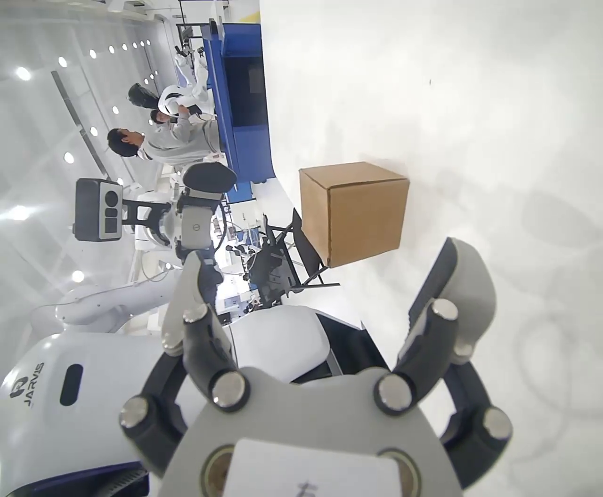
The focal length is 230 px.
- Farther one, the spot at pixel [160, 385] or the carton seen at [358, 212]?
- The carton seen at [358, 212]
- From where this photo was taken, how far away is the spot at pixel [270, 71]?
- Roughly 53.2 centimeters
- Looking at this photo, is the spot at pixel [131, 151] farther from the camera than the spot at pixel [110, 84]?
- No
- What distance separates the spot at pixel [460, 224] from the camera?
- Roughly 16.9 centimeters
